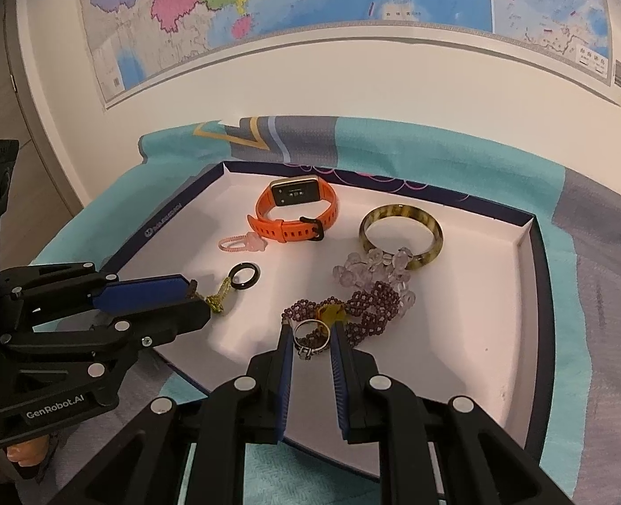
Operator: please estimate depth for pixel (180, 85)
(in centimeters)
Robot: 34.5 cm
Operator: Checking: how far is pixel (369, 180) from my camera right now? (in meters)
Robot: 0.208 m
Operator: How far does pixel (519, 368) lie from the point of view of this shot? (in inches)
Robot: 4.2 in
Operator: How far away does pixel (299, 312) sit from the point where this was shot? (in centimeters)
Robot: 15.7 cm
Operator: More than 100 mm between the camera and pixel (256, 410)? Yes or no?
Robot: no
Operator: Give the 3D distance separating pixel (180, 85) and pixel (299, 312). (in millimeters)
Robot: 415 mm
